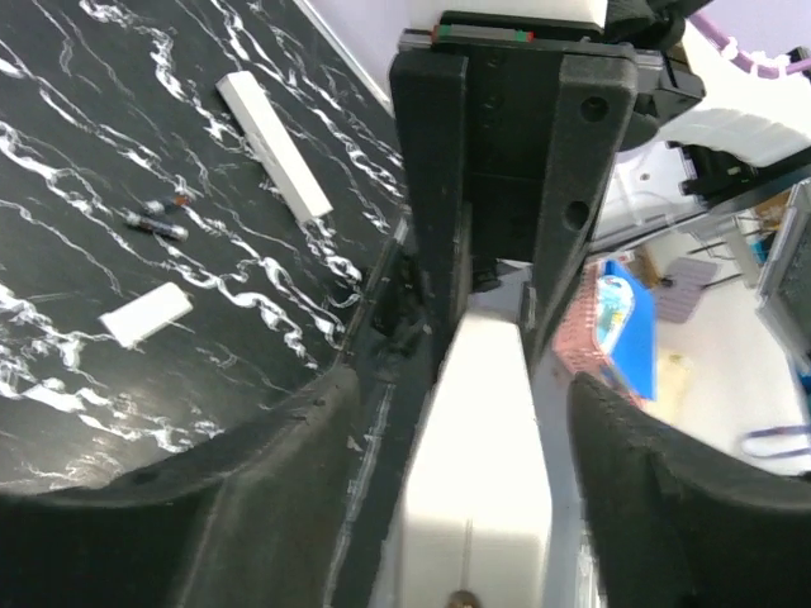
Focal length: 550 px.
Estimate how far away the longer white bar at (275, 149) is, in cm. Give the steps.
Actual span ~ 15.2 cm
Endpoints: (231, 74), (315, 217)
Span in the image = sqrt((315 - 231)**2 + (217 - 74)**2) = 166 px
Distance = focal length * actual span / span in the image = 550 * 15.2 / 166 = 50.4 cm
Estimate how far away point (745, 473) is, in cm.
7.6
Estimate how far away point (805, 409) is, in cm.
224.8
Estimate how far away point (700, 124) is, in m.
0.364
